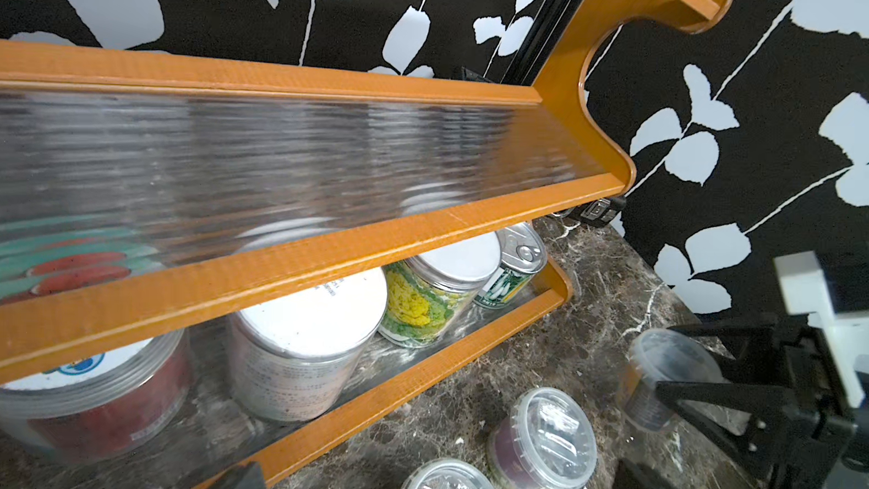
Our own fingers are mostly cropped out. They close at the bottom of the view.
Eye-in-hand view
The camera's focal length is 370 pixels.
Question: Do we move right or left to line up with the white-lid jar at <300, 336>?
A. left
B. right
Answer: A

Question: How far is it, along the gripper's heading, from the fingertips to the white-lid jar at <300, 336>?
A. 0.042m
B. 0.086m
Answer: B

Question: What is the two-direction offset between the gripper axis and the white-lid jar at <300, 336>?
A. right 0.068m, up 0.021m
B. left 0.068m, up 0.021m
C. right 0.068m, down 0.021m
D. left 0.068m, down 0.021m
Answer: D

